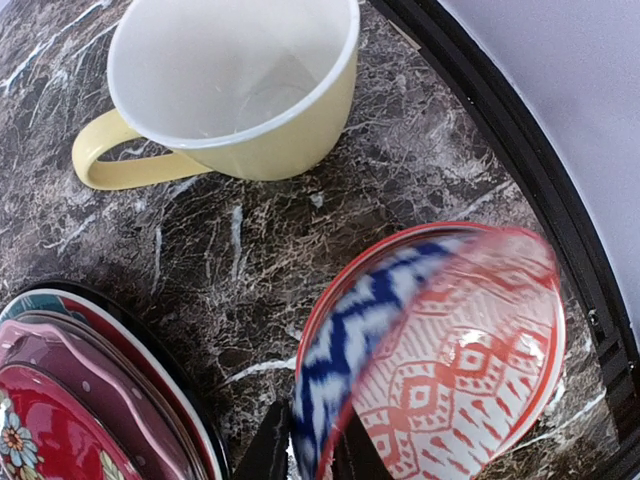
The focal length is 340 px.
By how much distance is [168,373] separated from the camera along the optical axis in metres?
0.15

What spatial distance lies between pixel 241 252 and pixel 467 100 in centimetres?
16.2

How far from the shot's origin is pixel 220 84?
0.507 ft

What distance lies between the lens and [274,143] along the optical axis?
95mm

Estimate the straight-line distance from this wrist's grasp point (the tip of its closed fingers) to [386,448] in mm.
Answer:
35

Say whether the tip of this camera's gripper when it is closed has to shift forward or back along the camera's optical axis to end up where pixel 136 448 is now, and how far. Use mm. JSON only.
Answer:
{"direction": "forward", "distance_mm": 31}

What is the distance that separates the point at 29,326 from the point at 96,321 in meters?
0.04

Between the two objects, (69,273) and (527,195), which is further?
(69,273)

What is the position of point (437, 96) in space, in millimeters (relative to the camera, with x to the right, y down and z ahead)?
(73, -83, 177)

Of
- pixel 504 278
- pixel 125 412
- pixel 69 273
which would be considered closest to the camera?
pixel 504 278

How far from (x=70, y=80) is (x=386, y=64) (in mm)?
238

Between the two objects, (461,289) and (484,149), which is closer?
(461,289)

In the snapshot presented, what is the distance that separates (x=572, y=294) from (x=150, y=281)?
0.858ft

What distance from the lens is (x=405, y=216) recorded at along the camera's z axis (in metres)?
0.18

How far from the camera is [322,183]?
0.18 meters

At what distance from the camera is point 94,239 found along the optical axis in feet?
0.66

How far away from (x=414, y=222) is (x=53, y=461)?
27.1 centimetres

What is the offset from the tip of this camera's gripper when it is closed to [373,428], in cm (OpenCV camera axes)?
(2.1, 1.2, 0.9)

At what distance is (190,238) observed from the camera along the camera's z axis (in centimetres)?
19.2

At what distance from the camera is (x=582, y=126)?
0.17 m

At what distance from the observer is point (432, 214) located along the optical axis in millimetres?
177

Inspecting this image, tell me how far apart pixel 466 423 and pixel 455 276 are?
0.06 metres

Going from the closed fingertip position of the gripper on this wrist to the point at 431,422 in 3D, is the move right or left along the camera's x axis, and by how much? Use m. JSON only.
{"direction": "right", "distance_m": 0.043}

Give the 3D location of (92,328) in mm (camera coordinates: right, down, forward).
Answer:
(-120, 48, 159)

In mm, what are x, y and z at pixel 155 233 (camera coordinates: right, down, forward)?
(-94, -4, 195)

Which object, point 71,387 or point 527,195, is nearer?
point 71,387

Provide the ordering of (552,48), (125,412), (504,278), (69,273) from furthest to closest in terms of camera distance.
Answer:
(69,273), (552,48), (125,412), (504,278)
